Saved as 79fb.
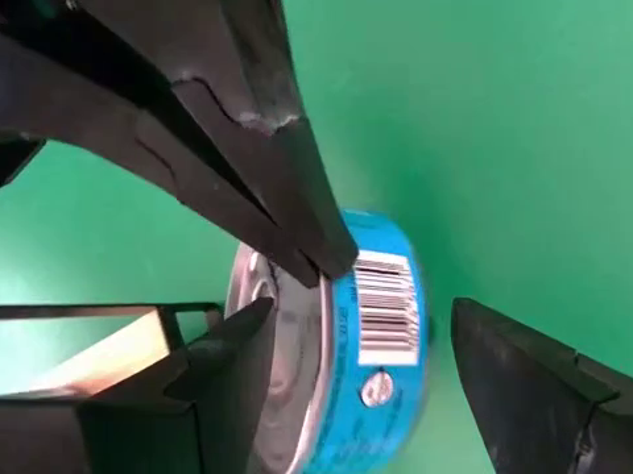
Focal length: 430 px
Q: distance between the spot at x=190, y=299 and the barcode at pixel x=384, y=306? 176 mm
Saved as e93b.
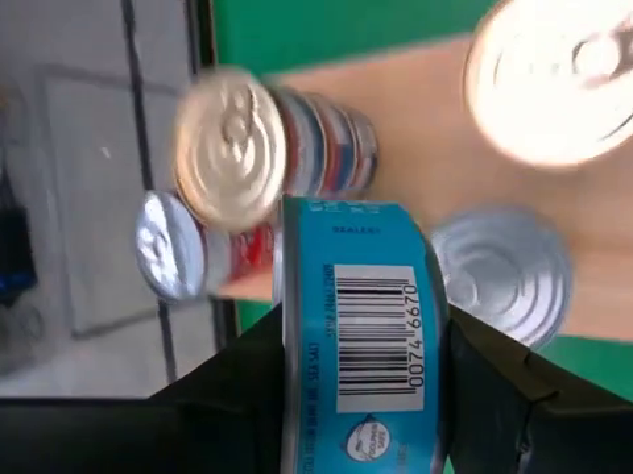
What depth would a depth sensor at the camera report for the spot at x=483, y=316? 266 mm
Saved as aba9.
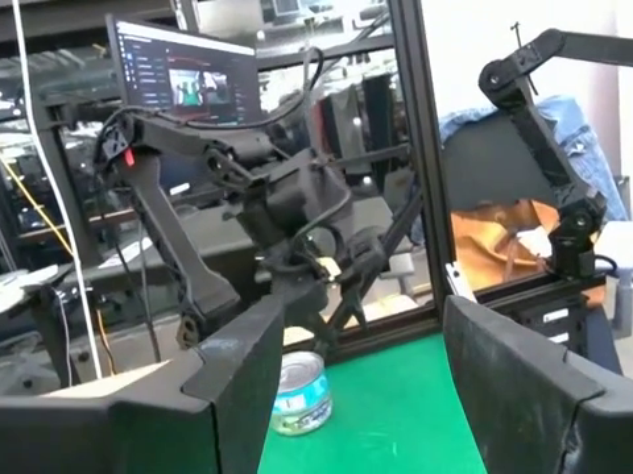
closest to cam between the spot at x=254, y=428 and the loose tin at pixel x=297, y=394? The spot at x=254, y=428
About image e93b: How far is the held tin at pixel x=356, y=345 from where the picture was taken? 80 mm
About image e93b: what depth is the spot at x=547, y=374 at 65 mm
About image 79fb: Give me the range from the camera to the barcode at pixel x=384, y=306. 109 mm
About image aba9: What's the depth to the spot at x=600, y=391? 59 mm
